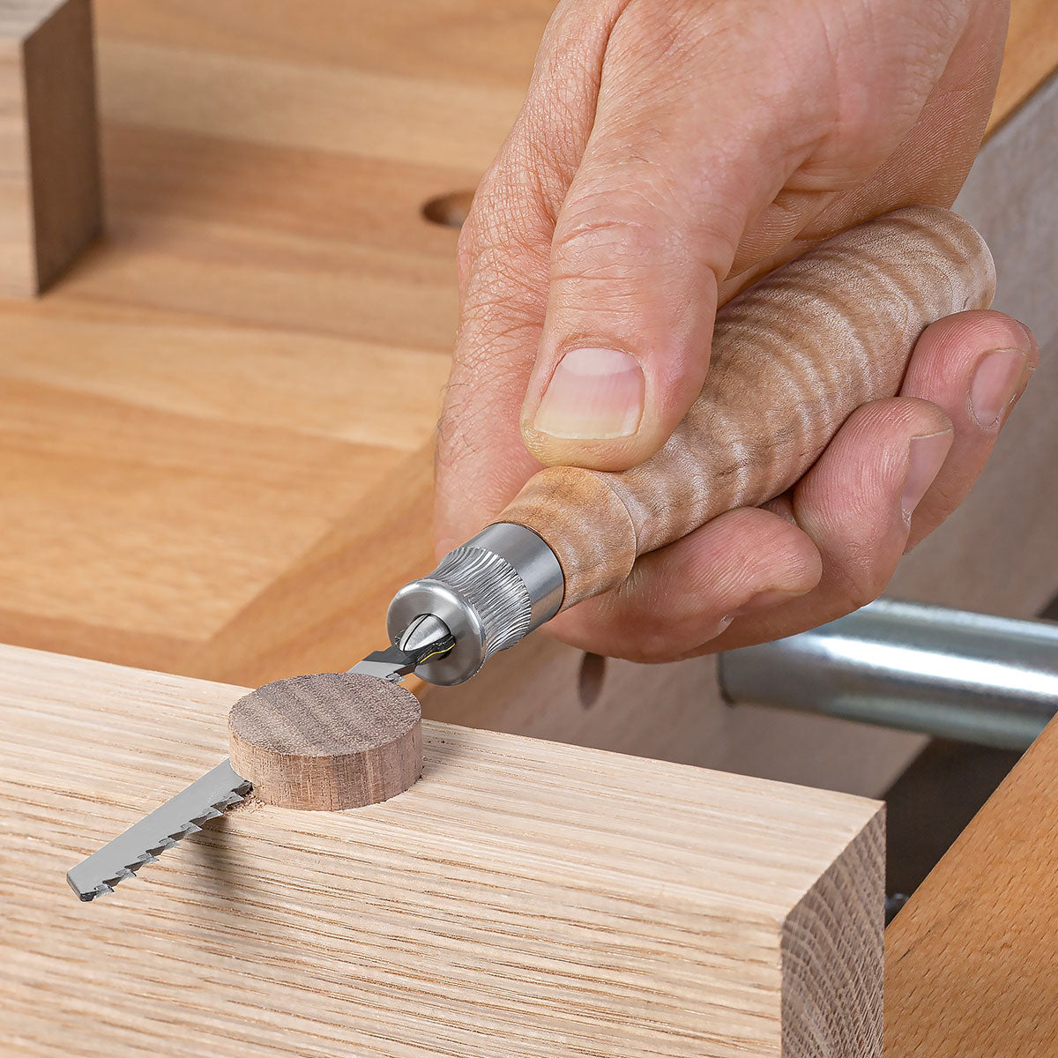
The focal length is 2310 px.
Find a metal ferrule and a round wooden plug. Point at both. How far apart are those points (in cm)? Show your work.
Metal ferrule: pixel (481, 598), depth ≈ 36.1 cm
Round wooden plug: pixel (327, 741), depth ≈ 33.1 cm
Gap across the image ≈ 2.9 cm
Depth gap = 36.1 - 33.1 = 3.0 cm
Straight-line distance = sqrt(gap across the image^2 + depth gap^2) = sqrt(2.9^2 + 3.0^2) = 4.2 cm
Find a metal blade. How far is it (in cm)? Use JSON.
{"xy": [228, 779], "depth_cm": 33.5}
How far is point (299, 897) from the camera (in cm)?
33.2
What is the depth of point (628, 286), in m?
0.420
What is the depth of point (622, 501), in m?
0.401
